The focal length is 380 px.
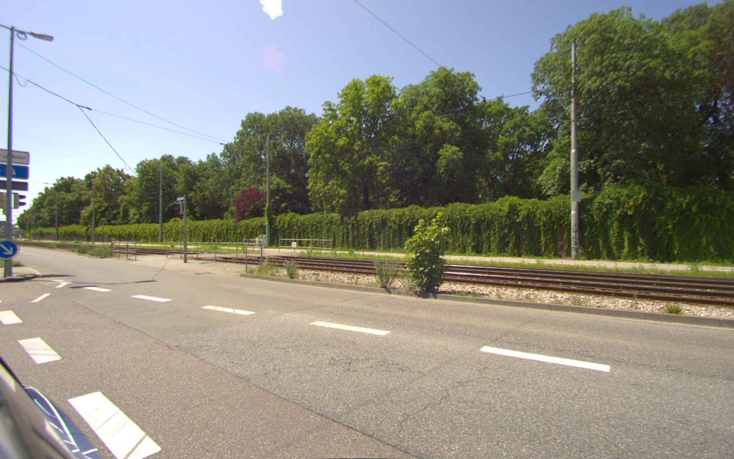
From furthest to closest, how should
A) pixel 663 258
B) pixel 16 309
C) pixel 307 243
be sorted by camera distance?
pixel 307 243 → pixel 663 258 → pixel 16 309

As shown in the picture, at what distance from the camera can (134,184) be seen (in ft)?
250

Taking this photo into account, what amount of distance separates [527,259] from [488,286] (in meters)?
10.1

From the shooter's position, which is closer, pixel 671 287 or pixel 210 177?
pixel 671 287

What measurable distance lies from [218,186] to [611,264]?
4868 cm

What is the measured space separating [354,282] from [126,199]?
79.4m

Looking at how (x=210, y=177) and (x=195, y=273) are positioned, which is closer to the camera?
(x=195, y=273)

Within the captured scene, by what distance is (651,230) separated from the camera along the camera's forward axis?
55.9 ft

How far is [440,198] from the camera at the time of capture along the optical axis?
3057cm

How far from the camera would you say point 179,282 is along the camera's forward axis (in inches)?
490

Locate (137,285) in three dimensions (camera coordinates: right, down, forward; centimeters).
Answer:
(-677, 170, 1153)

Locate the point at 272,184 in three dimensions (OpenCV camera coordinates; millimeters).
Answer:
(-9634, -4625, 41392)

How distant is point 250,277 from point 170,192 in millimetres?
58221

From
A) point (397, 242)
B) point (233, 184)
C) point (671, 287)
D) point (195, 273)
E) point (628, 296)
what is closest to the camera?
point (628, 296)

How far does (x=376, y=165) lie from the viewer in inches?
1205

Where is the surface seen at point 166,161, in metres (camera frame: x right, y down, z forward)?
(-35.73, -11.75, 69.82)

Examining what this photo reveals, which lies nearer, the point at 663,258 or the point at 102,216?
the point at 663,258

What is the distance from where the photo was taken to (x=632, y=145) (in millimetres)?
17165

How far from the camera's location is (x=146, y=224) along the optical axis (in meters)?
63.5

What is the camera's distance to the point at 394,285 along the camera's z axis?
406 inches

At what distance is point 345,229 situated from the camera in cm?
2969

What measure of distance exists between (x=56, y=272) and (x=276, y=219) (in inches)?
816

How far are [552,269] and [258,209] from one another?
32.0 m
